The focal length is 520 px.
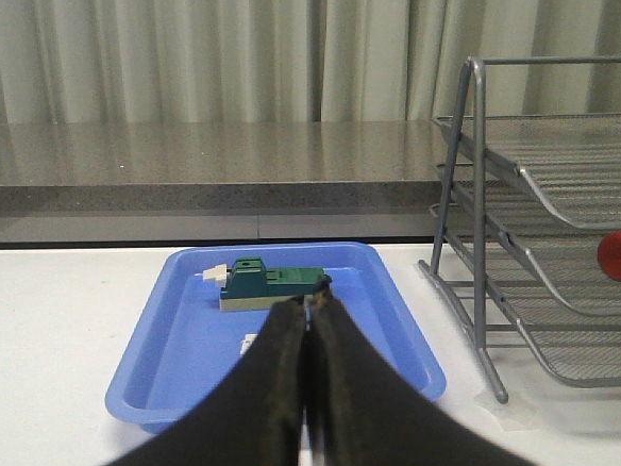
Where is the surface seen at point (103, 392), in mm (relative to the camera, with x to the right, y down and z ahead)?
(-178, 136, 455)

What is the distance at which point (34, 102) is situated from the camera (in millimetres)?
1296

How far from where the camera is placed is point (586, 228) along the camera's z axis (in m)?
0.37

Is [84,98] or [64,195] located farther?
[84,98]

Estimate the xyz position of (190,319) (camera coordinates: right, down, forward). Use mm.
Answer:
(-127, 92, 558)

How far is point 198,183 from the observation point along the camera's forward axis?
28.83 inches

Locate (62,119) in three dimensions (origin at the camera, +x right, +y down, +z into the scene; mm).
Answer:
(-626, -286, 1308)

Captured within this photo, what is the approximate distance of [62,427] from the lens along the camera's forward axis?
0.41 m

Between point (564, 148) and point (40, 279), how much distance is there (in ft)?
2.15

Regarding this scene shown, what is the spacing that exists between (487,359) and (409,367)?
71mm

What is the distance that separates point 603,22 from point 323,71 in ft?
2.18

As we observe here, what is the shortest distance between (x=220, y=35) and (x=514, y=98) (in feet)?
2.44

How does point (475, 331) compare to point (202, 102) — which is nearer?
point (475, 331)

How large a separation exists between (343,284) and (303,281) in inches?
3.07

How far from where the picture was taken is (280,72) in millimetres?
1292

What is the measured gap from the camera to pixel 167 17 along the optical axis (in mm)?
1230

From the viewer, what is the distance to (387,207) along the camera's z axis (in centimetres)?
75.0

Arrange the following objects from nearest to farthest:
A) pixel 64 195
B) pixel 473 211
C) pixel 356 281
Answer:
pixel 473 211
pixel 356 281
pixel 64 195

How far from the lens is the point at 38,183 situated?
73.6 cm

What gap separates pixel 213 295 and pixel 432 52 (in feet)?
2.99

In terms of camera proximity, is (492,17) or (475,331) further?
(492,17)

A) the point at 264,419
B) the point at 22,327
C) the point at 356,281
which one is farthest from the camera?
the point at 356,281

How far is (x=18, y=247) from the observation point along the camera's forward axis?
2.516ft
